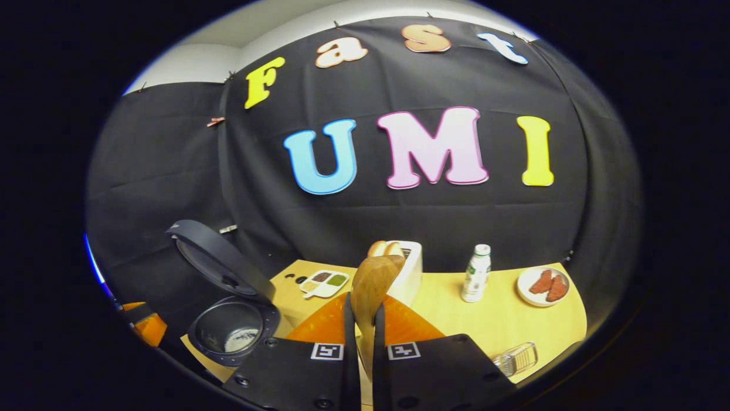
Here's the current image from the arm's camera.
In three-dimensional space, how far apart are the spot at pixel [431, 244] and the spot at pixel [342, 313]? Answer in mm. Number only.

671

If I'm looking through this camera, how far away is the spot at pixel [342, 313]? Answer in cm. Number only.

9.4

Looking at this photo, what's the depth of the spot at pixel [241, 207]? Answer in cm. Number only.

80.3

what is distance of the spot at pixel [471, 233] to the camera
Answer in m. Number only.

0.639

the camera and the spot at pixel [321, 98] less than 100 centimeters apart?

yes

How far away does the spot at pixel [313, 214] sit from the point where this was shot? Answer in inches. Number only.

31.9

